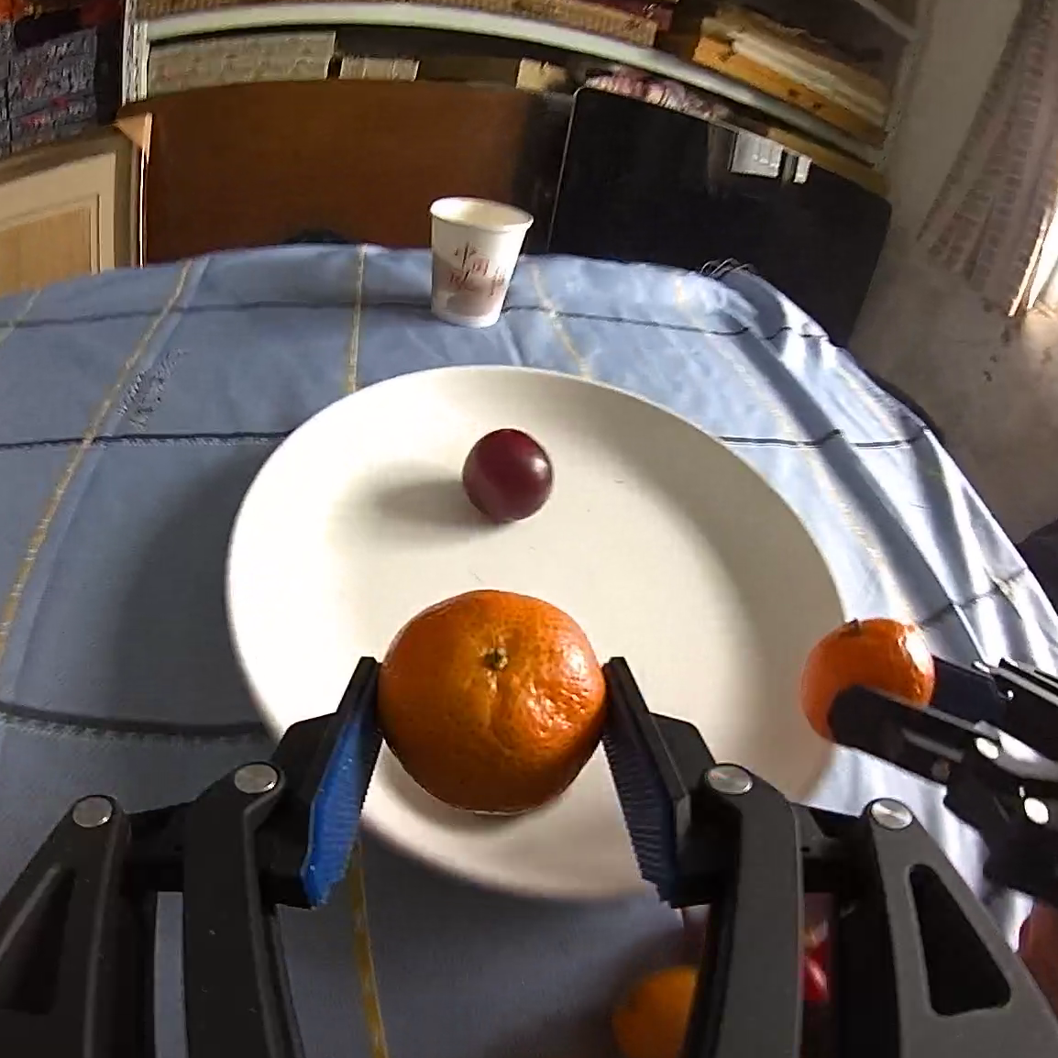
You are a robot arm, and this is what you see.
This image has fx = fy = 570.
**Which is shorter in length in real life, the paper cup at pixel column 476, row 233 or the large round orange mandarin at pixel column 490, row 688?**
the large round orange mandarin

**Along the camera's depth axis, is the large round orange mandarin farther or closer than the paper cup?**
closer

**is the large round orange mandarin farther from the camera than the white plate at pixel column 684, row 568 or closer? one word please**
closer

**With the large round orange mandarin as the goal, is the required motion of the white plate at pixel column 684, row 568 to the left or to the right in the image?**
left

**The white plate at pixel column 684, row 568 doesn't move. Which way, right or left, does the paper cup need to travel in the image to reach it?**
right

